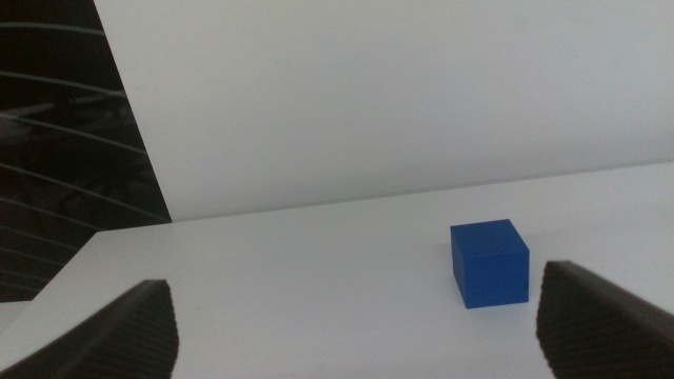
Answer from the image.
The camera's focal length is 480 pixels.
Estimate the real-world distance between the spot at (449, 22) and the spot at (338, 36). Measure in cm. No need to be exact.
Roughly 13cm.
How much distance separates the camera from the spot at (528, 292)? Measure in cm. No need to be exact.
Roughly 38cm.
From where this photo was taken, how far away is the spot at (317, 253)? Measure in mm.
Roughly 501mm.
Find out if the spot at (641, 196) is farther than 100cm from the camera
Nope.
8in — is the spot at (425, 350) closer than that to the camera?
Nope.
